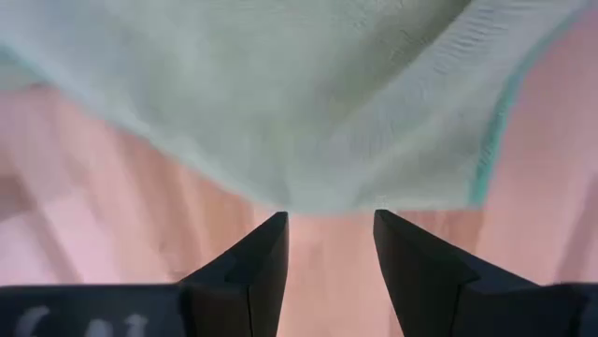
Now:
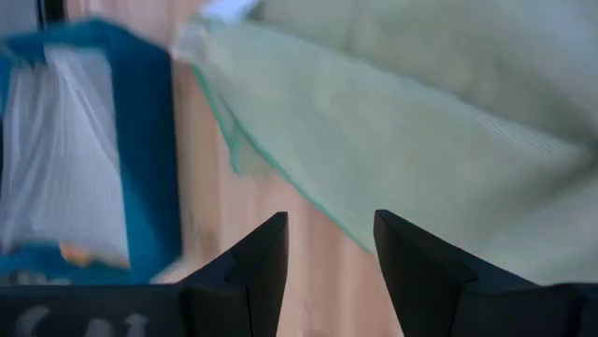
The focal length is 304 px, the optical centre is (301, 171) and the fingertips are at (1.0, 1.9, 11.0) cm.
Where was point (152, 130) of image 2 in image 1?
out of view
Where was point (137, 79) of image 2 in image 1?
out of view
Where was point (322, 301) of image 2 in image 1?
[176, 241]
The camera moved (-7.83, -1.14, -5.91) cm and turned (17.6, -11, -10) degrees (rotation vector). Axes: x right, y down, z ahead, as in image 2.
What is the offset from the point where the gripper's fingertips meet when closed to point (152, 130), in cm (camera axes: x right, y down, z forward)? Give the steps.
Match in image 1: out of view, so can't triangulate
Depth ≈ 28.6 cm
Right of the camera = (x − centre x) × depth / focal length = (152 − 301) × 28.6 / 304 = -14.0 cm
Down from the camera = (y − centre y) × depth / focal length = (130 − 171) × 28.6 / 304 = -3.9 cm
From the fingertips = (right, down, depth) − fingertips = (-14.0, -3.9, 28.6) − (1.0, 1.9, 11.0) = (-15.0, -5.8, 17.6) cm
Between the fingers? no
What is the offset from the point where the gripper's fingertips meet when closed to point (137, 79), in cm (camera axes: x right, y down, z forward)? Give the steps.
Match in image 1: out of view, so can't triangulate
Depth ≈ 26.7 cm
Right of the camera ≈ -14.6 cm
Down from the camera ≈ -8.2 cm
From the fingertips = (right, down, depth) − fingertips = (-14.6, -8.2, 26.7) − (1.0, 1.9, 11.0) = (-15.6, -10.1, 15.7) cm
Between the fingers? no
